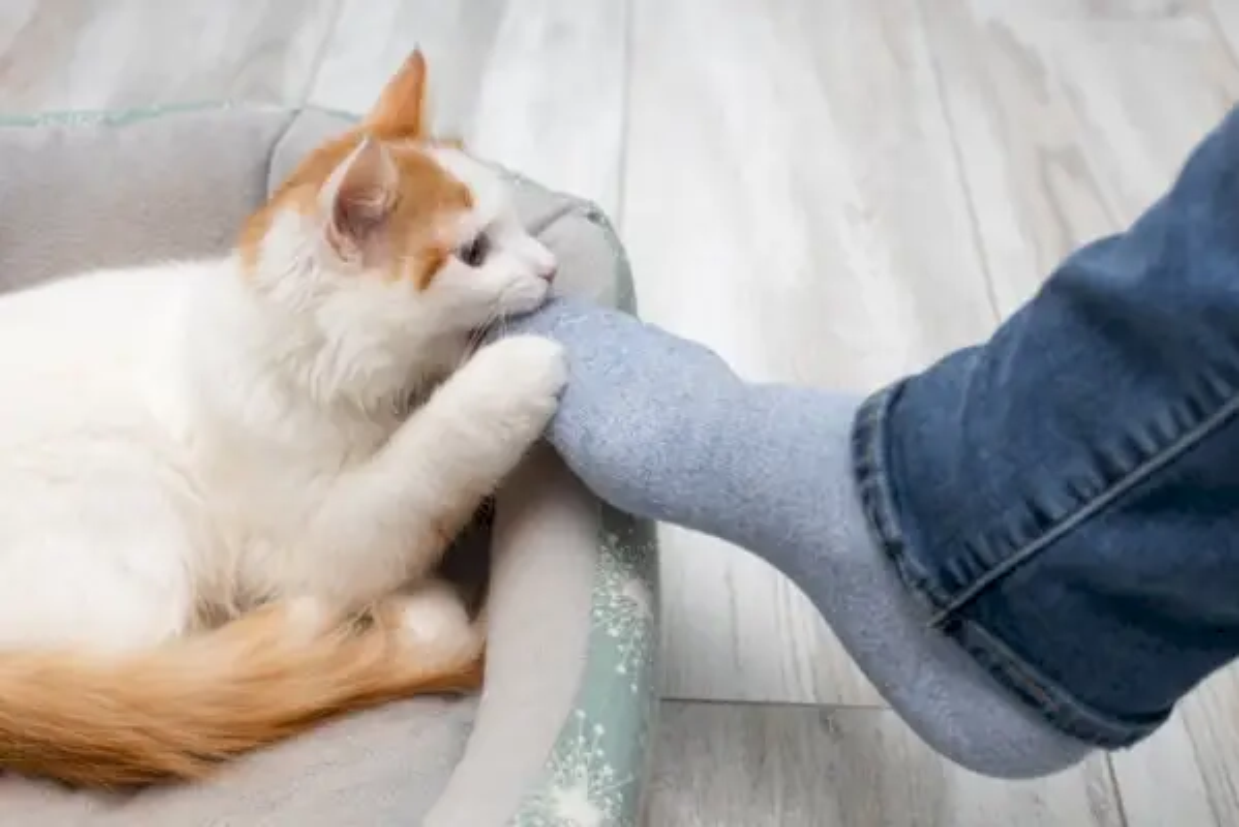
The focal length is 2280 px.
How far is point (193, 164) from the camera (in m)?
1.076
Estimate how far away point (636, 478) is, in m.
0.845
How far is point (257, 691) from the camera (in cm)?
86.8
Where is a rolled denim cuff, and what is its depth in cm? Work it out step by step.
Position in the image: (948, 590)
Edges: (853, 424), (1101, 747)
Size in the image = sqrt((1101 - 853)**2 + (747 - 424)**2) = 407 px
Physical size ~ 14.3 cm
Distance = focal length * physical size / size in the image = 2280 * 14.3 / 407 = 80.1 cm
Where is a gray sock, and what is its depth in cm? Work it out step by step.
Position in the image: (776, 511)
Edges: (549, 304), (1049, 772)
Size in the image = sqrt((1049 - 549)**2 + (772 - 304)**2) = 685 px
Physical size ~ 25.2 cm
Distance = focal length * physical size / size in the image = 2280 * 25.2 / 685 = 83.9 cm
